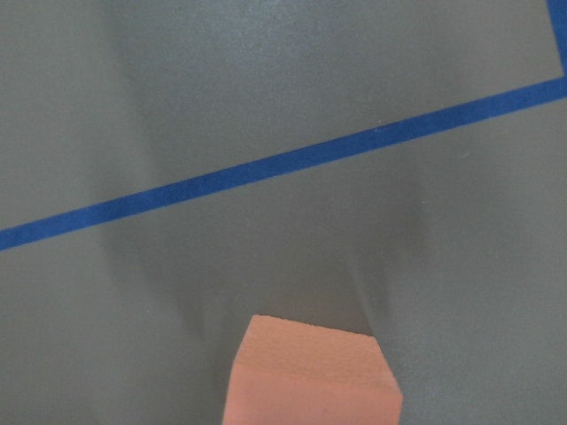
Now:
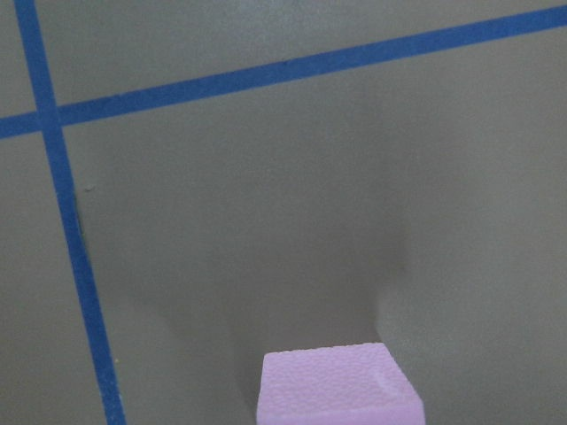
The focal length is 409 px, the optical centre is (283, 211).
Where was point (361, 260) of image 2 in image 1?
[109, 411]
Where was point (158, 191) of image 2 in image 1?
out of view
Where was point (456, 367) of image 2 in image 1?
out of view
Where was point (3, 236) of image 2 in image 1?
out of view
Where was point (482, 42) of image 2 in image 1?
[203, 196]
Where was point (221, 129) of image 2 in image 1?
out of view
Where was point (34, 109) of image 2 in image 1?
out of view
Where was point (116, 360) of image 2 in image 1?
out of view
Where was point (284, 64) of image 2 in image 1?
[18, 229]
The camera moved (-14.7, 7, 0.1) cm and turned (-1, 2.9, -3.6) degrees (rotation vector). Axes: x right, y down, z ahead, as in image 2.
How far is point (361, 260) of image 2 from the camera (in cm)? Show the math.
Match in image 1: (109, 411)
Lens distortion: small
With the camera's turn undone = (109, 411) rotated by (1, -2.9, 3.6) degrees = (73, 395)
Parallax in x = 73 - 361 = -288 px
Pixels from centre = 73 - 283 = -210 px
Depth = (focal length · move right - pixels from centre · move ahead) / parallax = (409 · (-14.7) - (-210) · 0.1) / (-288) = (-6012.3 - (-21)) / (-288) = -5991.3 / (-288) = 20.8 cm
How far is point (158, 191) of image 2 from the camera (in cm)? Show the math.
Match in image 1: out of view, so can't triangulate
Depth ≈ 20.5 cm
